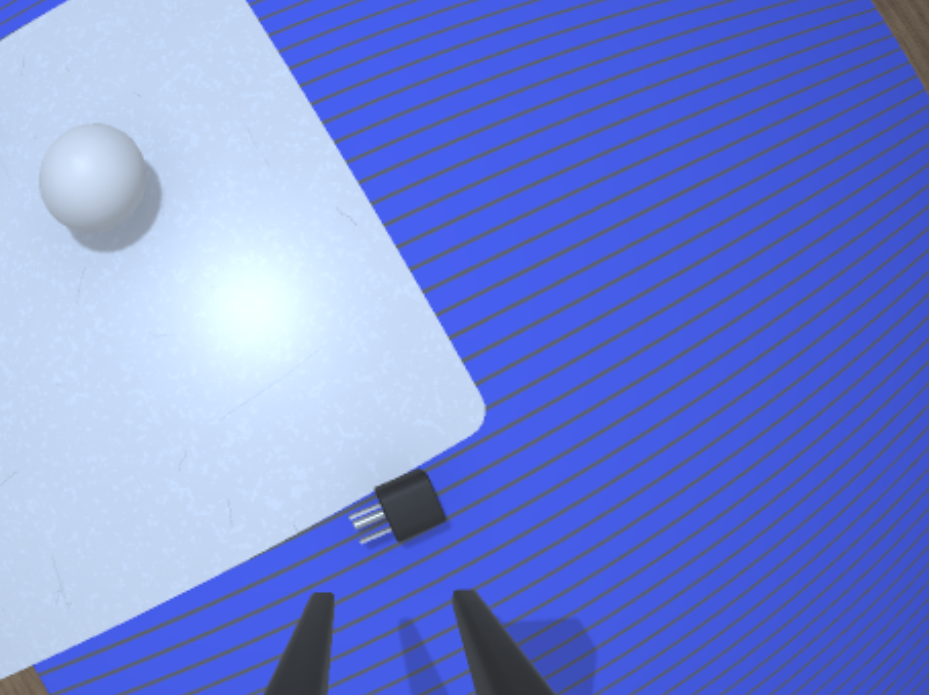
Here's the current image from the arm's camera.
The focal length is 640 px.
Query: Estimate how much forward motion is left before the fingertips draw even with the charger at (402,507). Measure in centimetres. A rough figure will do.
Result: 13 centimetres
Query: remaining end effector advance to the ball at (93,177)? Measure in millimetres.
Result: 129 millimetres
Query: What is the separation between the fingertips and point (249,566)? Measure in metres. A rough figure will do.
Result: 0.18 metres
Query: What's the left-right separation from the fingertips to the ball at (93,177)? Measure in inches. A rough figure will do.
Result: left by 5 inches
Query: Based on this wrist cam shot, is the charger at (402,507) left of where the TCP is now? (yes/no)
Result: no
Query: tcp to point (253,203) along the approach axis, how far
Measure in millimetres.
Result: 185 millimetres
